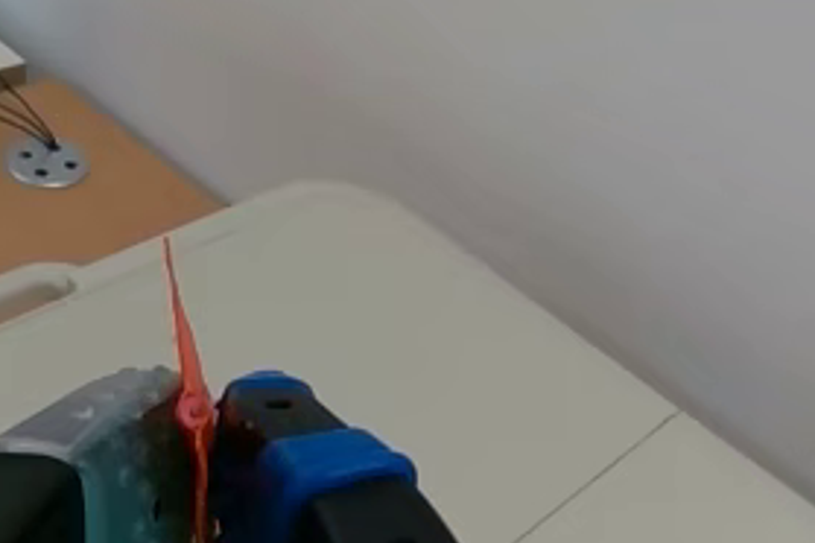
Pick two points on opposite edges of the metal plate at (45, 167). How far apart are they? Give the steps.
Actual size: about 7.4 cm
Edge pixels: (6, 160), (87, 167)
Size in pixels = sqrt((87 - 6)^2 + (167 - 160)^2) = 81 px
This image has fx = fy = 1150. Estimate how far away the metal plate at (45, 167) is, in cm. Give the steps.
Depth = focal length * actual size / size in pixels = 1150 * 7.4 / 81 = 105.1 cm
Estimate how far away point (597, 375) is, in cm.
64.2
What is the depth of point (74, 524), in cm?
10.2
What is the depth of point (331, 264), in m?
0.667
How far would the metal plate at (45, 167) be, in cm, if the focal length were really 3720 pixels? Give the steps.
Depth = focal length * actual size / size in pixels = 3720 * 7.4 / 81 = 339.9 cm
